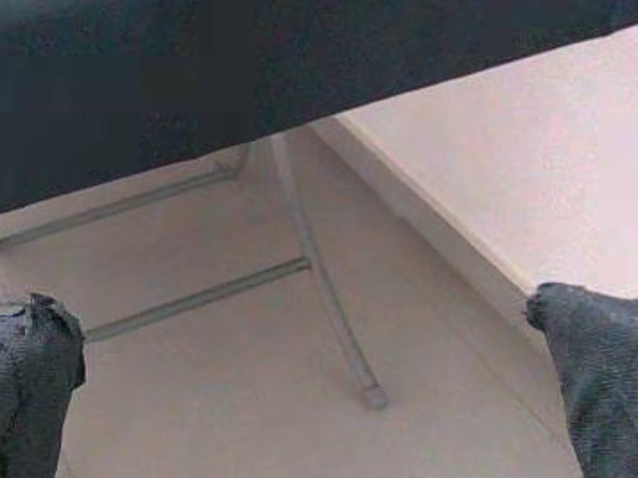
<question>Let me know the depth of the spot at (25, 128). Use centimeters. Just the number.</question>
<answer>30.0</answer>
<question>depth of the spot at (251, 6)
Use centimeters. Just the number.</question>
<answer>31.6</answer>
<question>Estimate the distance that separates the spot at (251, 6) and the spot at (27, 8). Use centimeters. Just the number.</question>
<answer>9.4</answer>
